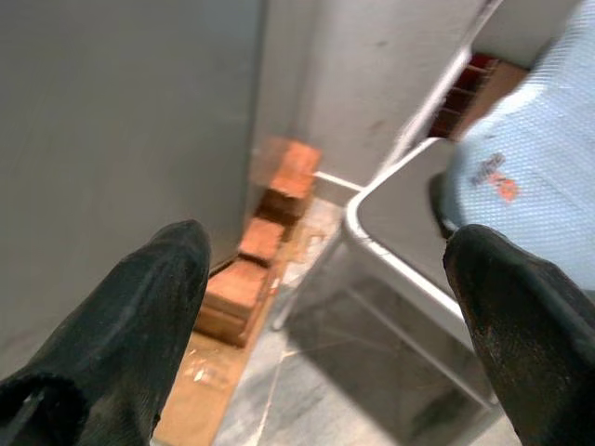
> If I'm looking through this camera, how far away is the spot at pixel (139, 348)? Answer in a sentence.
From where the picture was taken, the spot at pixel (139, 348) is about 63 millimeters away.
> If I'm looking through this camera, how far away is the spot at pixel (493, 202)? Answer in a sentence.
From where the picture was taken, the spot at pixel (493, 202) is about 472 millimeters away.
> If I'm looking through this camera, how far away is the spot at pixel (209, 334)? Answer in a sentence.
From where the picture was taken, the spot at pixel (209, 334) is about 786 millimeters away.
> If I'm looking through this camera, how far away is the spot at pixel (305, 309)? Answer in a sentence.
From where the picture was taken, the spot at pixel (305, 309) is about 867 millimeters away.
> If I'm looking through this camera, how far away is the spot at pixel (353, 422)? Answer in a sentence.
From where the picture was taken, the spot at pixel (353, 422) is about 744 millimeters away.
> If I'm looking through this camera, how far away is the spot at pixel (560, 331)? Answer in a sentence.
From where the picture was taken, the spot at pixel (560, 331) is about 61 millimeters away.
